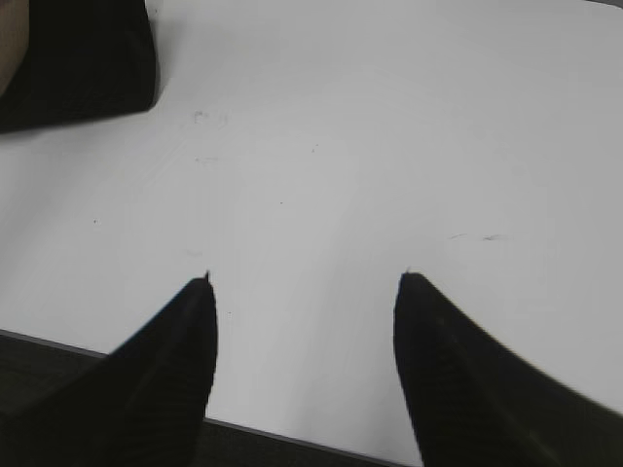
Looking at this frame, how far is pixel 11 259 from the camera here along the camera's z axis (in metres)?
0.379

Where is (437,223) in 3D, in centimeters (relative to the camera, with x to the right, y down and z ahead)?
(10.4, 0.6, 40.2)

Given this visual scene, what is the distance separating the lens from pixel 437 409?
0.306ft

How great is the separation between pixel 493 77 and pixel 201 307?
48.8 centimetres

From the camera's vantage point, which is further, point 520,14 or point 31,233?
point 520,14

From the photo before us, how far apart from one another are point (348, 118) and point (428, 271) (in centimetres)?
17.9

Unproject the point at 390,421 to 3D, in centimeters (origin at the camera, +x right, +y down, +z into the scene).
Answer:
(5.0, 13.5, 31.4)

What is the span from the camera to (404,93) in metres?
0.491

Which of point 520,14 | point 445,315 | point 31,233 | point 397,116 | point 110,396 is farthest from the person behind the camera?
point 520,14

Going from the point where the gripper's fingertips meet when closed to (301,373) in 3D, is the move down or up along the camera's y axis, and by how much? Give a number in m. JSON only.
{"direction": "down", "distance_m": 0.083}

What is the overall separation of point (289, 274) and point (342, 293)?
1.71 inches

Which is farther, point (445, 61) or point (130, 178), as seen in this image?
point (445, 61)

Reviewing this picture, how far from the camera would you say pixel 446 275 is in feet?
1.226

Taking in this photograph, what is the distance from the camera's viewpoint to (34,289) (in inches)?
14.34

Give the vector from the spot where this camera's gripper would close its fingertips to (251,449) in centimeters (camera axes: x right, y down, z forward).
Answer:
(-3.8, 12.4, 18.6)

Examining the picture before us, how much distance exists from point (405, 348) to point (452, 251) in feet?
0.946

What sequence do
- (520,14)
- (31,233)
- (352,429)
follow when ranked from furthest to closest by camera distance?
(520,14)
(31,233)
(352,429)

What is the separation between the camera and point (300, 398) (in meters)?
0.321

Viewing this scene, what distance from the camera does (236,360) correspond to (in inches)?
13.18

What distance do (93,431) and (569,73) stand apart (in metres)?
0.571

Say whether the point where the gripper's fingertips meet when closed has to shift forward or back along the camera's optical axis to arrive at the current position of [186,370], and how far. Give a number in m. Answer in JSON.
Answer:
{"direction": "back", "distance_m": 0.030}

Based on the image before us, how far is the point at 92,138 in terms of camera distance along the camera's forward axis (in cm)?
45.1

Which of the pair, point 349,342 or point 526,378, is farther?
point 349,342

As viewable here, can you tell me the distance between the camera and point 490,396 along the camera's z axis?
71 millimetres

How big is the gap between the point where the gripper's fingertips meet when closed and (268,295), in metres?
0.247

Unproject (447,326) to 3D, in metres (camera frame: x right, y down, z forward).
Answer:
(0.026, 0.022, 0.093)
